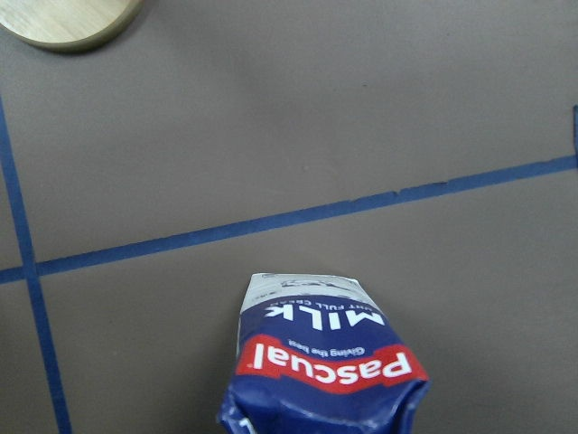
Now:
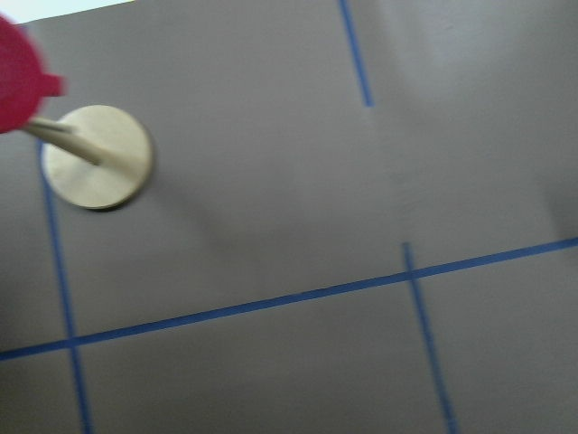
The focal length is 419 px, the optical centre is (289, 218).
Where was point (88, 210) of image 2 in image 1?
[52, 52]
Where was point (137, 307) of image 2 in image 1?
[140, 212]
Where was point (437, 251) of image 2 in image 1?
out of view
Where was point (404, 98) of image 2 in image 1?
out of view
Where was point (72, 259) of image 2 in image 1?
[29, 133]
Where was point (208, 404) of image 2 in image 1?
hidden
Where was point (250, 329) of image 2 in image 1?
[324, 246]
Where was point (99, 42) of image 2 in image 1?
out of view
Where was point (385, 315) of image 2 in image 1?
[540, 224]
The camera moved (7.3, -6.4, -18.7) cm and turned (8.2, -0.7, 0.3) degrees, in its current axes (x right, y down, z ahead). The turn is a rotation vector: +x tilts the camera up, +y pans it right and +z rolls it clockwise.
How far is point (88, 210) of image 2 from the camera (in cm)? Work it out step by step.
Match in image 1: (52, 52)
Lens distortion: small
With the camera's turn undone = (52, 52) rotated by (-8.2, 0.7, -0.3) degrees = (68, 120)
Disparity in y = 120 − 210 = -90 px
Pixels from centre = 120 − 218 = -98 px
Depth = (focal length × move down − pixels from centre × move ahead) / disparity = (419 × (-6.4) − (-98) × (-18.7)) / (-90) = (-2681.6 − 1832.6) / (-90) = -4514.2 / (-90) = 50.2 cm
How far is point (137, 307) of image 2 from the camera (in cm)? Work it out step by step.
Match in image 1: (140, 212)
Lens distortion: small
With the camera's turn undone = (140, 212) rotated by (-8.2, 0.7, -0.3) degrees = (145, 273)
Disparity in y = 273 − 307 = -34 px
Pixels from centre = 273 − 218 = 55 px
Depth = (focal length × move down − pixels from centre × move ahead) / disparity = (419 × (-6.4) − 55 × (-18.7)) / (-34) = (-2681.6 − (-1028.5)) / (-34) = -1653.1 / (-34) = 48.6 cm
